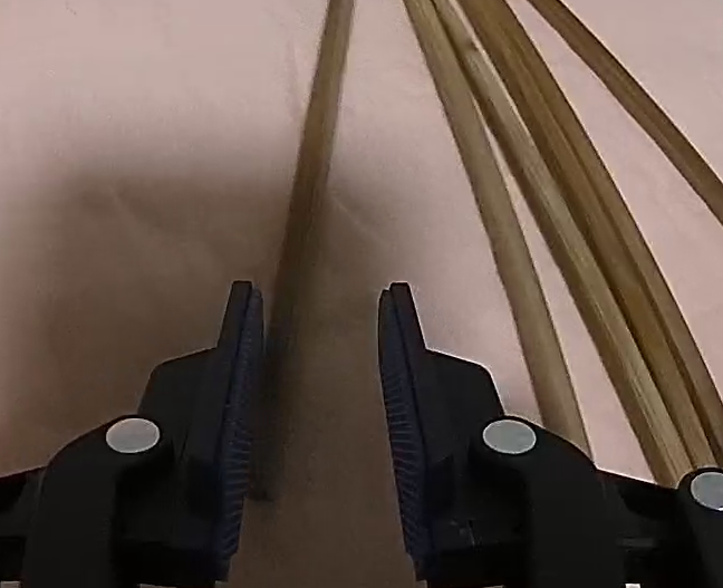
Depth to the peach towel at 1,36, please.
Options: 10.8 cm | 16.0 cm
16.0 cm
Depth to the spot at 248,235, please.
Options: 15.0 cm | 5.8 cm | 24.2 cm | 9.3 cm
15.0 cm
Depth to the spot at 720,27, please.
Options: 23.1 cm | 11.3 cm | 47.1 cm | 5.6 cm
23.1 cm
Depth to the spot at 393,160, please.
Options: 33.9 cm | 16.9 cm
16.9 cm
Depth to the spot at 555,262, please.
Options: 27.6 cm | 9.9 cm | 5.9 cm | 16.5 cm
16.5 cm
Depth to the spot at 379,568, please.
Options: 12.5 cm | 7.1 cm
12.5 cm
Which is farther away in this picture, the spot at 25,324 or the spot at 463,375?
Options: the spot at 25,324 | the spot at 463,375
the spot at 25,324
